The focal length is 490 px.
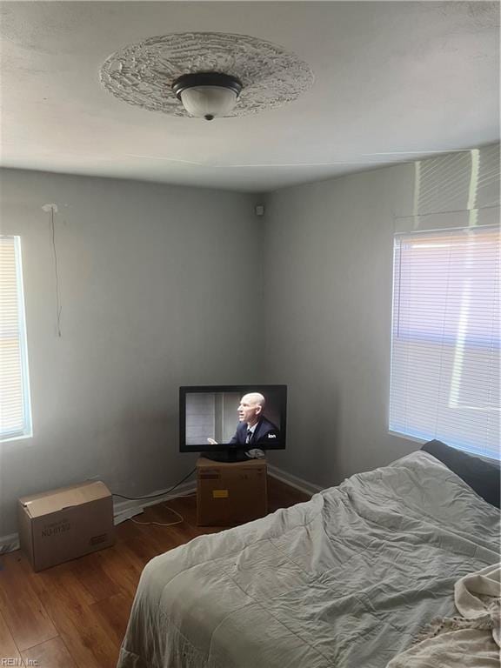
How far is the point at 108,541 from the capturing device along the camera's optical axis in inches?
125

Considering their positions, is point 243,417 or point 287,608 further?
point 243,417

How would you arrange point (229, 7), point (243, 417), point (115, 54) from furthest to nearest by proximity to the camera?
1. point (243, 417)
2. point (115, 54)
3. point (229, 7)

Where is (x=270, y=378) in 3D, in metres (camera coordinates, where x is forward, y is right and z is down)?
(4.31, 0.17, 0.40)

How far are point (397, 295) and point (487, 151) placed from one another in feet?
3.17

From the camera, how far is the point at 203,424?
11.5 feet

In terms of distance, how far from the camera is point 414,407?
10.2ft

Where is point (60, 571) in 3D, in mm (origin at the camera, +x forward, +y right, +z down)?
(2943, -1146, 1434)

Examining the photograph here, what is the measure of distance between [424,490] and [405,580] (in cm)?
69

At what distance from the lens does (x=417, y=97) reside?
1.78m

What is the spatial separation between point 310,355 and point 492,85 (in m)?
2.45

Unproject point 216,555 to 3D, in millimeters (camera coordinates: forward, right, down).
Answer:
(2084, -147, 945)

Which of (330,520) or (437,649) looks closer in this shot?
(437,649)

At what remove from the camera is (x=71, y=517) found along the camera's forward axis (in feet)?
9.87

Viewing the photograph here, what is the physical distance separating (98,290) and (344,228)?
70.5 inches

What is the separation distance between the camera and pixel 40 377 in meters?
3.20

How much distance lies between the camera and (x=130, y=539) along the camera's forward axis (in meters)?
3.29

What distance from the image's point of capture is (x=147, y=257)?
361 cm

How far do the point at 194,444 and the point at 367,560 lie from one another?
170 centimetres

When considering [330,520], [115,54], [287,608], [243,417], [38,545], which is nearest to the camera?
[115,54]

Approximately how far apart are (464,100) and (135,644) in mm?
2553

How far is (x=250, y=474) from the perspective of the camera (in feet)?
11.2

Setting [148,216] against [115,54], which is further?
[148,216]
